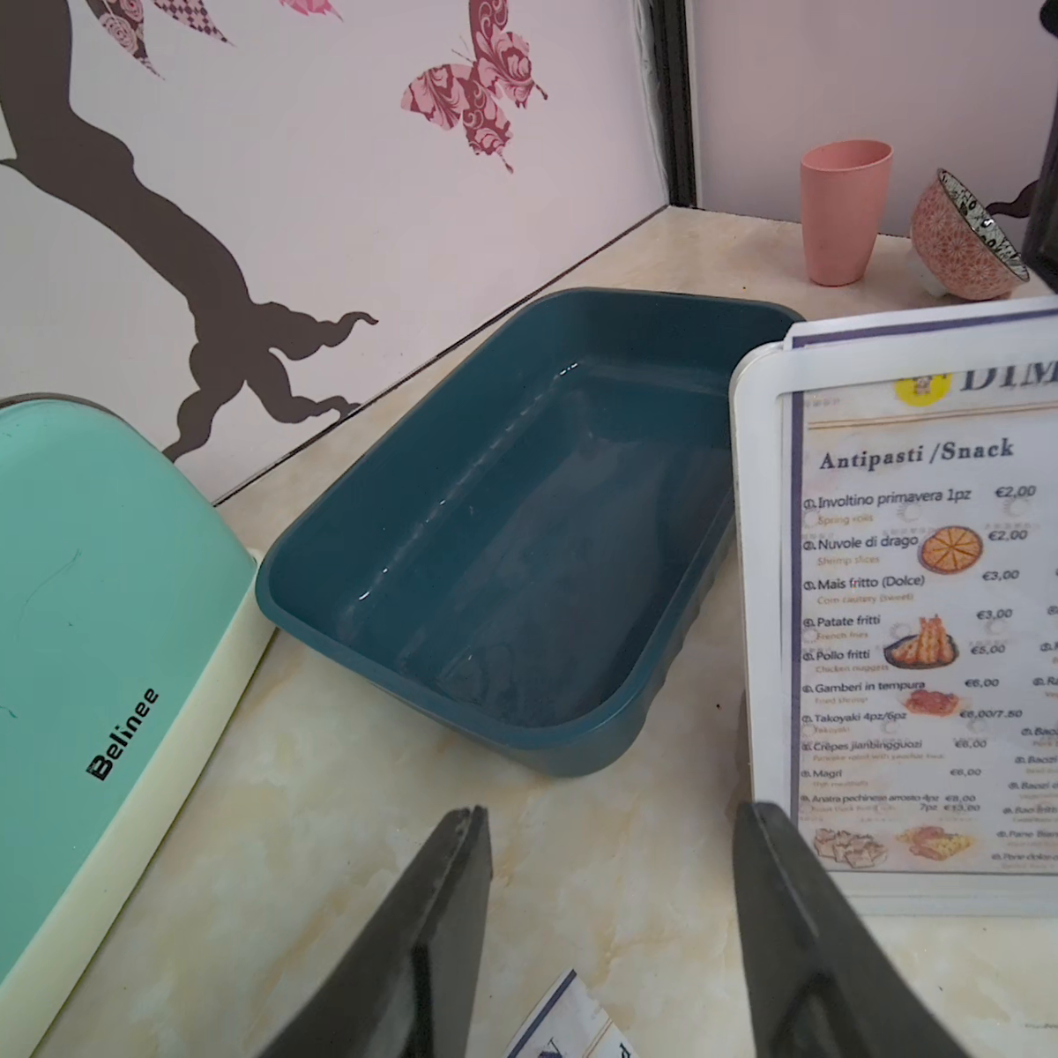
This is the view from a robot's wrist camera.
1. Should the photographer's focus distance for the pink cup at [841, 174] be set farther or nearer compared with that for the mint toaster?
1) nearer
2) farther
2) farther
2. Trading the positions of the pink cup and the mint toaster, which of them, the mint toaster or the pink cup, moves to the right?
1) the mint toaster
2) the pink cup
1) the mint toaster
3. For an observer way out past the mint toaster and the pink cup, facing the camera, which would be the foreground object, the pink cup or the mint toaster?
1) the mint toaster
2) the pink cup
2) the pink cup
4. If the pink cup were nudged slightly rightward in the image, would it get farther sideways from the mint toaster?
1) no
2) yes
2) yes
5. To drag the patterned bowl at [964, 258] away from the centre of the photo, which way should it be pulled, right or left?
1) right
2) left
1) right
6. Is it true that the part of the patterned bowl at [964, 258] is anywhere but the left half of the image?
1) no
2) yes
2) yes
